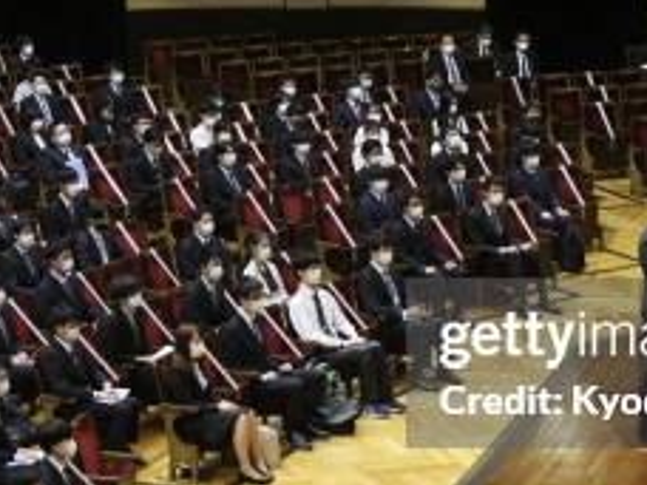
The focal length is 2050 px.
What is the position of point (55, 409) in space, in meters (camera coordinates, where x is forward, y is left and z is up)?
(11.41, 1.49, -0.93)

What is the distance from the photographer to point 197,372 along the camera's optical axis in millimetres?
11540

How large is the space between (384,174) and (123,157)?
222cm

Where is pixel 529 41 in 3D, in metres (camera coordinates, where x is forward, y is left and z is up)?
(21.54, -2.16, 2.11)

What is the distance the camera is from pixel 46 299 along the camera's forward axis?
12430 millimetres

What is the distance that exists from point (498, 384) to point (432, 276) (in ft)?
4.18

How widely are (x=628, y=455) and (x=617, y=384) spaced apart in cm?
71

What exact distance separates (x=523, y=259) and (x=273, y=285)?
2.19m

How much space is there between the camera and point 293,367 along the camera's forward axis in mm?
12256

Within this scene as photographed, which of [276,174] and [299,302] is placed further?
[276,174]

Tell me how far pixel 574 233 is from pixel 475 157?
4.25 ft

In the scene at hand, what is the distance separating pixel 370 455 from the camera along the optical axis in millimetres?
11867

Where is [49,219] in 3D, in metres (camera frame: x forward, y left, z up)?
(14.02, 1.88, 0.16)

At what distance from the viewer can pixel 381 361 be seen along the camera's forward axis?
1260 centimetres

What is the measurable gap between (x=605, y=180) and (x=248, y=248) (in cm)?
591

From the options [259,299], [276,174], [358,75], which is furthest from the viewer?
[358,75]

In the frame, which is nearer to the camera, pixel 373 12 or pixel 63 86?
pixel 63 86

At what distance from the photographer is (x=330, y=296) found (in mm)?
12765

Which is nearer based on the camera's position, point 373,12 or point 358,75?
point 358,75

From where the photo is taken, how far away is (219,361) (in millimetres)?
12035

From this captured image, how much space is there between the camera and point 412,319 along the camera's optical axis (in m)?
13.2

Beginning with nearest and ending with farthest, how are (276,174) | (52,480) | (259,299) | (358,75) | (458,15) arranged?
(52,480) → (259,299) → (276,174) → (358,75) → (458,15)

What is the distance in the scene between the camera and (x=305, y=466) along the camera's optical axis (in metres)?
11.6
